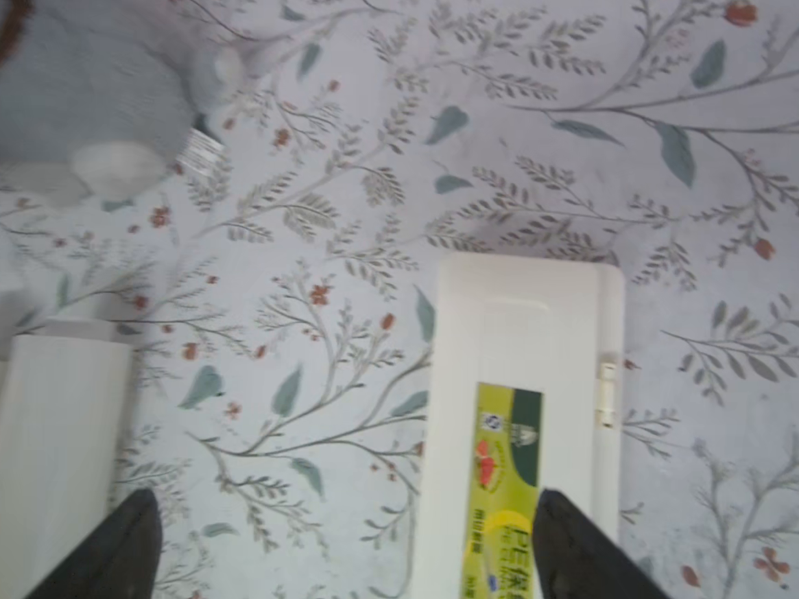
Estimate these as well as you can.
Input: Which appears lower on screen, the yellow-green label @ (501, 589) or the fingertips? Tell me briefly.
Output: In the photo, the yellow-green label @ (501, 589) appears lower than the fingertips.
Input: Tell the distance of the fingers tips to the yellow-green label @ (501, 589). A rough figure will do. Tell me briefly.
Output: The yellow-green label @ (501, 589) lies roughly 153 millimetres from the fingertips.
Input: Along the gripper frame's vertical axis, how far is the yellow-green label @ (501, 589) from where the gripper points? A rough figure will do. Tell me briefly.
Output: It's 124 millimetres down in the gripper's frame.
